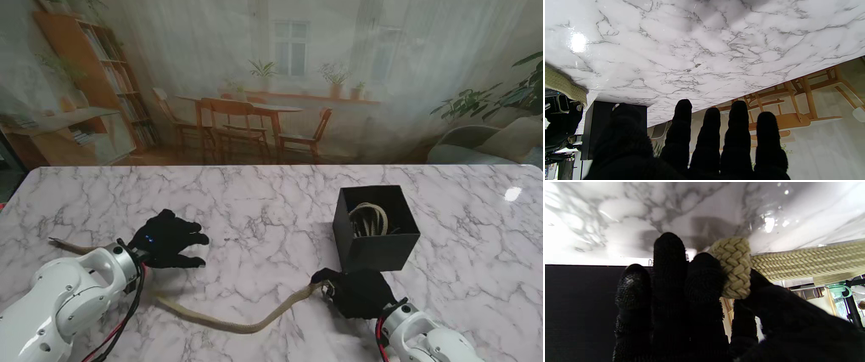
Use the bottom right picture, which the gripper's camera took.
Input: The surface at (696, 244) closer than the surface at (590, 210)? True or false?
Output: False.
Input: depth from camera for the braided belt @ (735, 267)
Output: 7.9 centimetres.
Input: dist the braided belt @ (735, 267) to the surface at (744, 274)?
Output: 0.6 centimetres.
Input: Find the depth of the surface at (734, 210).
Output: 7.6 centimetres.
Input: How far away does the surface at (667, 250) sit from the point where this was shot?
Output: 7.2 centimetres.
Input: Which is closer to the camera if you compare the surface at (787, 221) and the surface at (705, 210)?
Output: The surface at (705, 210).
